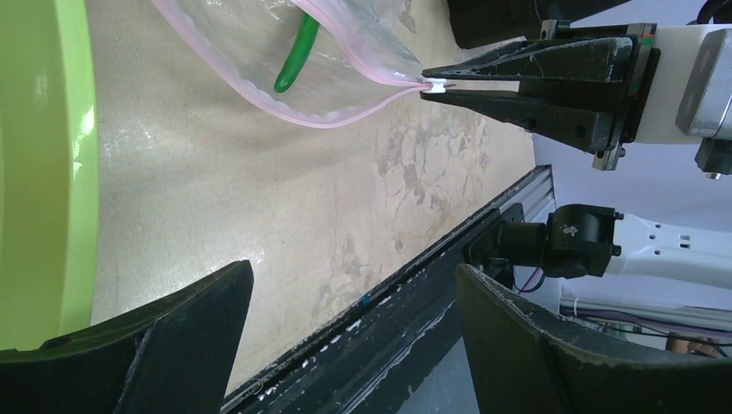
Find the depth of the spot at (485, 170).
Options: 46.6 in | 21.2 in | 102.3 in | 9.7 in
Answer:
21.2 in
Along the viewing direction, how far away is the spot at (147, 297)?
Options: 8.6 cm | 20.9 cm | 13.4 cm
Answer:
20.9 cm
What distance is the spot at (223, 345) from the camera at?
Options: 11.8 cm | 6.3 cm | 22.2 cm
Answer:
11.8 cm
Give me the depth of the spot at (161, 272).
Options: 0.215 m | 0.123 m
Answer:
0.215 m
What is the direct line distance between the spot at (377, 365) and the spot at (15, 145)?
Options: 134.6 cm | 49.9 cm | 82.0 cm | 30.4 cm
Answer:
30.4 cm
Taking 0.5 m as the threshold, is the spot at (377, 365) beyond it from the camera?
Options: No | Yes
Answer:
No
